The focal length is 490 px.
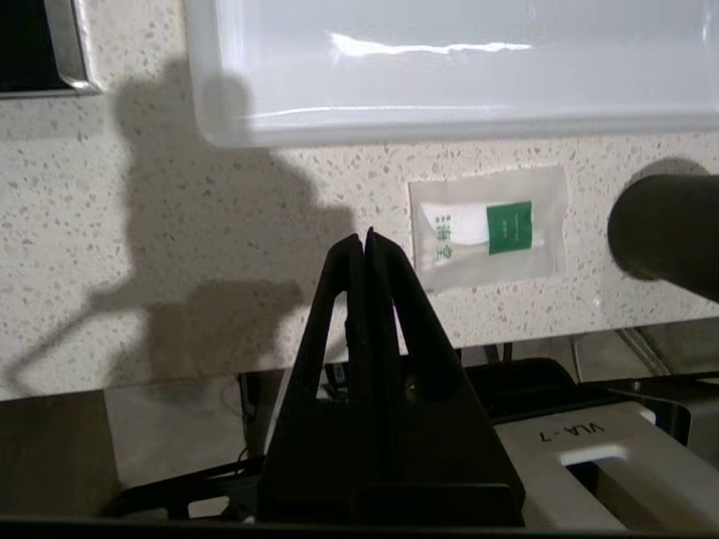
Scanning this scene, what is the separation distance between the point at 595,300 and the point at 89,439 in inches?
43.98

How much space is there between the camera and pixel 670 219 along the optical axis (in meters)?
0.278

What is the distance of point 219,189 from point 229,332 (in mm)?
82

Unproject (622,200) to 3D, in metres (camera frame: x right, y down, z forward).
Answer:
(0.161, -0.043, 0.314)

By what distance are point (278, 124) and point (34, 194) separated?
16.6cm

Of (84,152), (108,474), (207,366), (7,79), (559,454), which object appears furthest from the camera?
(108,474)

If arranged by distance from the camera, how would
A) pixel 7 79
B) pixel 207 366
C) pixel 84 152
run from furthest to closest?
pixel 207 366, pixel 84 152, pixel 7 79

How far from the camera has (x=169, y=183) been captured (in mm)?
248

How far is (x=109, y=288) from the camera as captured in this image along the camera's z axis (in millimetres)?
253

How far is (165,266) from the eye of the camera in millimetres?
258

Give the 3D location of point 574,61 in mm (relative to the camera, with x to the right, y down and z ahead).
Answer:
(183, -178, 433)

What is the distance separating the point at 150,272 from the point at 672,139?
12.98 inches

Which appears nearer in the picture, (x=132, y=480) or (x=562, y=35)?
(x=562, y=35)

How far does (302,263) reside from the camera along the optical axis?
27.7 centimetres

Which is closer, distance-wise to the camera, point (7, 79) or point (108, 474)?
point (7, 79)

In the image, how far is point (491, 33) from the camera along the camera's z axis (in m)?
0.413

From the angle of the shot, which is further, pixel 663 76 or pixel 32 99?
pixel 663 76

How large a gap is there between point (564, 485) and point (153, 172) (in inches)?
14.17

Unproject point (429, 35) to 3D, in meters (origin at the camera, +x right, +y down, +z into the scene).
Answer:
(0.055, -0.189, 0.400)

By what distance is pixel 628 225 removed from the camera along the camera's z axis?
30.6cm

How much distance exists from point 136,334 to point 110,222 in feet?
0.208

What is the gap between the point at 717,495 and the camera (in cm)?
36.7

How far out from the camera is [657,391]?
49.9 centimetres
